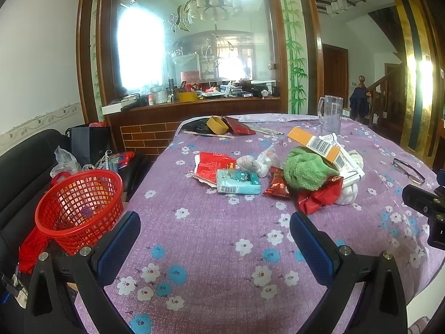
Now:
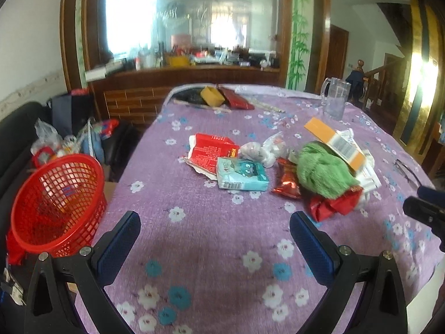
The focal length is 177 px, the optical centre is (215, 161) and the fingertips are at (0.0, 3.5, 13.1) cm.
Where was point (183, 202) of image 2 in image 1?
[188, 204]
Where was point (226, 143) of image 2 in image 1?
[225, 158]
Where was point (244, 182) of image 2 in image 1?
[238, 186]
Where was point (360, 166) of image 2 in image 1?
[338, 159]
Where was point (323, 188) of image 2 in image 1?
[304, 181]
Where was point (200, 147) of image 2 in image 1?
[203, 163]
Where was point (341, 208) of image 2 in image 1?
[325, 198]
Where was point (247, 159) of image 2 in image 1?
[242, 170]
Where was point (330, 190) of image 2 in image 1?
[310, 181]
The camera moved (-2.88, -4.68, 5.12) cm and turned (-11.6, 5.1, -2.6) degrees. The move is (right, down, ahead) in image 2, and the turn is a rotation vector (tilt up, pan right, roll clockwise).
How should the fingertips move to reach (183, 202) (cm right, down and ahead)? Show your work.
In image 1: (188, 204)
Lens distortion: small
Corrected for the turn = (188, 204) rotated by (11.6, -5.1, 2.6) degrees = (171, 166)
Disparity in y = 166 - 202 = -36 px
Pixels from centre = 166 - 161 = 5 px
Depth = (focal length * move down - pixels from centre * move ahead) / disparity = (177 * (-4.68) - 5 * 5.12) / (-36) = (-828.36 - 25.6) / (-36) = -853.96 / (-36) = 23.7 cm
Right of the camera: about -4.4 cm
Down from the camera: about 5.7 cm
Offset = (right, down, depth) - fingertips = (-4.4, 5.7, 23.7) - (0.0, 3.5, 13.1) = (-4.4, 2.2, 10.6) cm
Would the fingertips close on that exact spot? no
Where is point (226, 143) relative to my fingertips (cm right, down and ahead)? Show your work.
In image 1: (225, 158)
Lens distortion: small
Corrected for the turn = (225, 158) rotated by (11.6, -5.1, 2.6) degrees = (210, 122)
Disparity in y = 122 - 143 = -21 px
Pixels from centre = 122 - 161 = -39 px
Depth = (focal length * move down - pixels from centre * move ahead) / disparity = (177 * (-4.68) - (-39) * 5.12) / (-21) = (-828.36 - (-199.68)) / (-21) = -628.68 / (-21) = 29.9 cm
Right of the camera = (x - centre x) * depth / focal length = (226 - 215) * 29.9 / 177 = 1.9 cm
Down from the camera = (y - centre y) * depth / focal length = (143 - 161) * 29.9 / 177 = -3.0 cm
Offset = (right, down, depth) - fingertips = (1.9, -3.0, 29.9) - (0.0, 3.5, 13.1) = (1.9, -6.5, 16.8) cm
Would the fingertips close on that exact spot? no
